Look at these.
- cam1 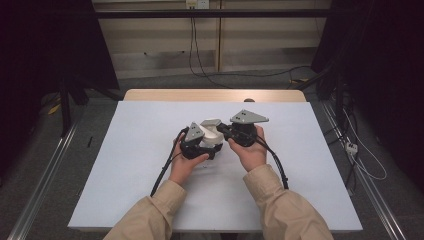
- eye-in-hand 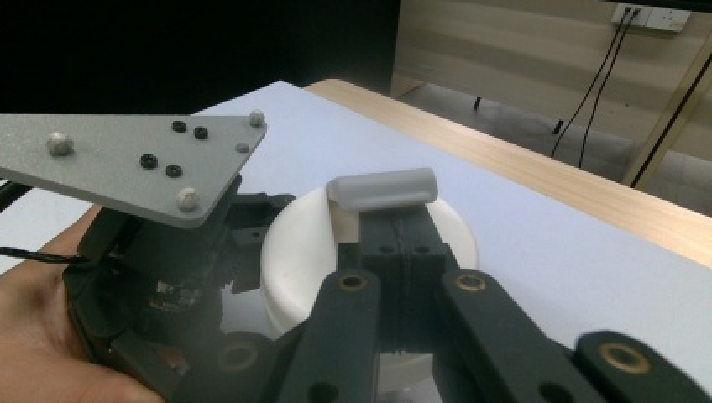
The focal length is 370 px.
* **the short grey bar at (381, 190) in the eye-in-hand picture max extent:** 2.8cm
